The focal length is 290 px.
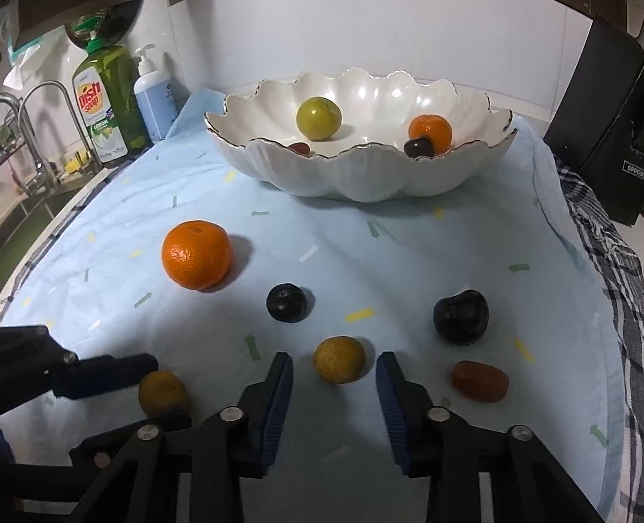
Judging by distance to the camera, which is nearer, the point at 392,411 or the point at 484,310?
the point at 392,411

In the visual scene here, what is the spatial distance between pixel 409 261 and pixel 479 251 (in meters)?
0.050

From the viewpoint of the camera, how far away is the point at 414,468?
0.059 meters

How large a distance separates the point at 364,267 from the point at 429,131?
0.167m

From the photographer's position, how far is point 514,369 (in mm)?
112

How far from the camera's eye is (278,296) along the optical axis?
0.150 m

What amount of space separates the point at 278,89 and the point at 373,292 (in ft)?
0.964

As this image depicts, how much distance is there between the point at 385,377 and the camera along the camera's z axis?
0.331ft

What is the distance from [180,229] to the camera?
0.164 m

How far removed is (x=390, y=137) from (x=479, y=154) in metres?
0.161

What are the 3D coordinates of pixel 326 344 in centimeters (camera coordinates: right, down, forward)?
(0.2, 3.7, 12.4)

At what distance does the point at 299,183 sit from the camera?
183mm

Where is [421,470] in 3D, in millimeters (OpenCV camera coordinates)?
(27, 56, 60)

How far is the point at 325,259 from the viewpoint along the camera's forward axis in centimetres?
17.7

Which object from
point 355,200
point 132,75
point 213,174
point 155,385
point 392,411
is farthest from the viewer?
point 132,75

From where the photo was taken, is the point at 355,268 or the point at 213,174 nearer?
the point at 355,268

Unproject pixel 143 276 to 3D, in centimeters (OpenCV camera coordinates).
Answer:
(-13.3, 0.9, 18.5)

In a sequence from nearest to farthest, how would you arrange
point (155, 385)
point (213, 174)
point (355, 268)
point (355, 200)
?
point (155, 385), point (355, 268), point (355, 200), point (213, 174)

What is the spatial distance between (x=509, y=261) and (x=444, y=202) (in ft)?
0.235

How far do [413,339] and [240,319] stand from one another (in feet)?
0.304

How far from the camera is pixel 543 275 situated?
14.5 centimetres

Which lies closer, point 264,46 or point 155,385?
point 155,385

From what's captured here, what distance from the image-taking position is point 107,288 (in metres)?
0.182
